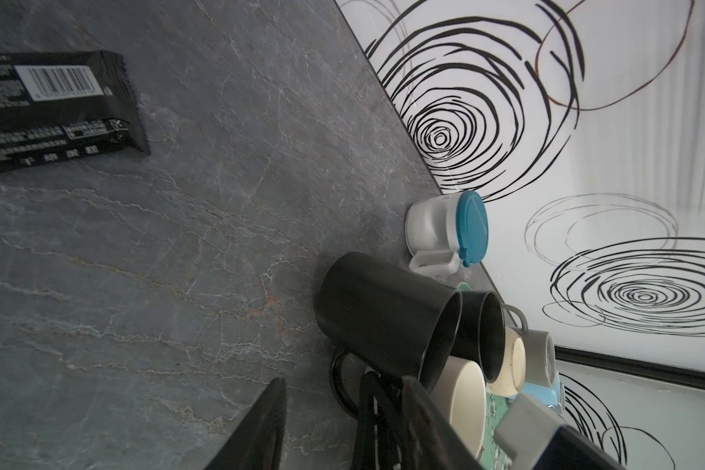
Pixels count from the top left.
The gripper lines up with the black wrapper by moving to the left.
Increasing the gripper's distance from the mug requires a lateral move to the left.
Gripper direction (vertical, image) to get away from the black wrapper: down.
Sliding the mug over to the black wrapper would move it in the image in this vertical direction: up.
